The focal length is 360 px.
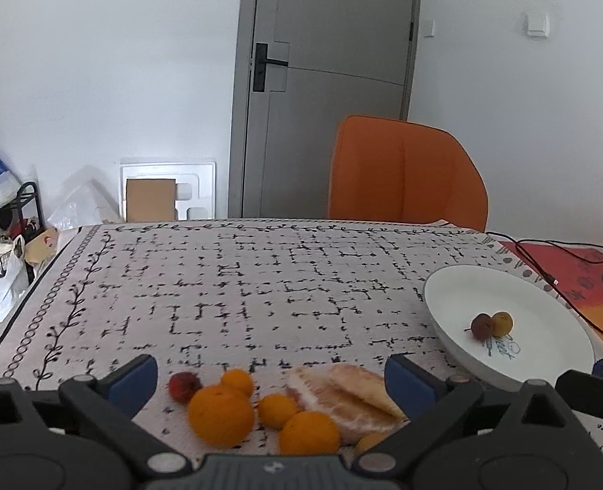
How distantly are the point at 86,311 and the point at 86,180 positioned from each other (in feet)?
5.006

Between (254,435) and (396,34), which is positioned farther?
(396,34)

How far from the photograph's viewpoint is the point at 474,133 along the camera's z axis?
1.265 metres

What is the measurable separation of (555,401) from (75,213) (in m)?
1.686

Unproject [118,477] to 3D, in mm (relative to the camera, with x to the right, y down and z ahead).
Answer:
(-31, 40, 46)

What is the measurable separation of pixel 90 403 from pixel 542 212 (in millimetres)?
1230

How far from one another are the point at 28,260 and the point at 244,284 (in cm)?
145.0

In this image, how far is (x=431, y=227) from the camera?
23.81 inches

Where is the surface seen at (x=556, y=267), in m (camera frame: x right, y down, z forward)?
(0.481, 0.031, 0.550)

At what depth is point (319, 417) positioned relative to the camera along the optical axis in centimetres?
19.7

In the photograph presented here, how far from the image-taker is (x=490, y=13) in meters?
1.040

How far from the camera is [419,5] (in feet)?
4.844

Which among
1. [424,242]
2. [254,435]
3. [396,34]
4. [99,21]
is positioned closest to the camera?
[254,435]

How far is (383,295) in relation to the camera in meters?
0.379

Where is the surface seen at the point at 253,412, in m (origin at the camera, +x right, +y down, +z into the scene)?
(-0.029, 0.102, 0.202)

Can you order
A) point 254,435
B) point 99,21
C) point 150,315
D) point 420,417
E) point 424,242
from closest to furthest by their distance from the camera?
point 420,417 → point 254,435 → point 150,315 → point 424,242 → point 99,21

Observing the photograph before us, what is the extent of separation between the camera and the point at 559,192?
0.890 meters

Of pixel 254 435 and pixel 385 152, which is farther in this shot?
pixel 385 152

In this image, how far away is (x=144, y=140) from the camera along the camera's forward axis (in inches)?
59.65

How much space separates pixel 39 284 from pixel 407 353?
388mm

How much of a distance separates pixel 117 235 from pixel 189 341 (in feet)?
0.821

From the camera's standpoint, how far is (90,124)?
1408 mm
